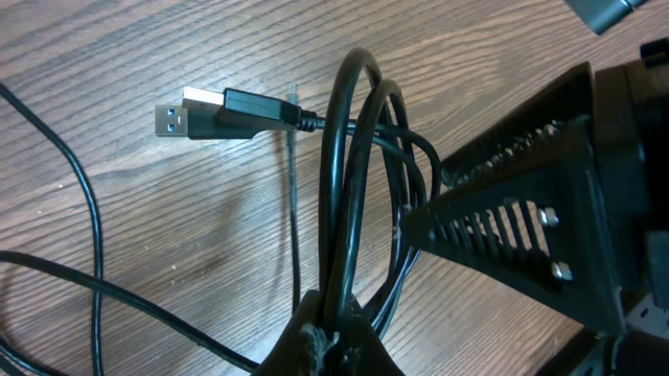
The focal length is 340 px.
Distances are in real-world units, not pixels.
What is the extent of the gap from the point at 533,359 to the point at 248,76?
405 mm

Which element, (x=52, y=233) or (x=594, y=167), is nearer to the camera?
(x=594, y=167)

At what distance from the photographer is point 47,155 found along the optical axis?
215 millimetres

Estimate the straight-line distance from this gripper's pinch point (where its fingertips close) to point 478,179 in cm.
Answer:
6.9

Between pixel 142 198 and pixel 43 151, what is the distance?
0.064 meters

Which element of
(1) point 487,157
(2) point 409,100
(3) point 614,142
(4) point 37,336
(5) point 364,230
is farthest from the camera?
(2) point 409,100

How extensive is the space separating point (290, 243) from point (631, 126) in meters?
0.224

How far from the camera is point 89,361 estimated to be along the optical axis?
8.63 inches

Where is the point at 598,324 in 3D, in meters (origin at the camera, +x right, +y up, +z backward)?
(0.085, -0.044, -0.108)

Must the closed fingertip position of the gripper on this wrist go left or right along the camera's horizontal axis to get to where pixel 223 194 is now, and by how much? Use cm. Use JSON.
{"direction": "left", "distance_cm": 8.3}

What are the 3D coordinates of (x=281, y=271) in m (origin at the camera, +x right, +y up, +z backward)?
(-0.042, -0.065, -0.268)

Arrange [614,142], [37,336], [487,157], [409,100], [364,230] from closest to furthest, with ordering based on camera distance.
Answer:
1. [614,142]
2. [487,157]
3. [37,336]
4. [364,230]
5. [409,100]

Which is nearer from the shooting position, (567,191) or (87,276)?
(567,191)

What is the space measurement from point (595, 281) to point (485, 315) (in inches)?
10.68

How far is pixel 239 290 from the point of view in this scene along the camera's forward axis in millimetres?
255

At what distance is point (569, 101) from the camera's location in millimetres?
139

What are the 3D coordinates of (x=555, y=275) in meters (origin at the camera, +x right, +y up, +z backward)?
(0.076, -0.030, -0.117)

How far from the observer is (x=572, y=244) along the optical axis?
10.0 centimetres

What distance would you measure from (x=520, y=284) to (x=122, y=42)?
27.7 cm

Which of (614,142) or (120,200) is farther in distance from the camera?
(120,200)

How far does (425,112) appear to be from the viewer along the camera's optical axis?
0.324 metres

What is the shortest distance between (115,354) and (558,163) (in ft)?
0.897

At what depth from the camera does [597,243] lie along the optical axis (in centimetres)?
9.3

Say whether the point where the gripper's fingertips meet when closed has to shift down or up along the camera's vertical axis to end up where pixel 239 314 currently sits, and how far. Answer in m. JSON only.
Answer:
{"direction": "down", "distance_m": 0.061}

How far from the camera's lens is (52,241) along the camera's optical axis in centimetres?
21.4

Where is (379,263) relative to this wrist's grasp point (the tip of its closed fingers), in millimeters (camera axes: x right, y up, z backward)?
(40, -33, -205)

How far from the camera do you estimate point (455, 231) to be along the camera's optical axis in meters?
0.138
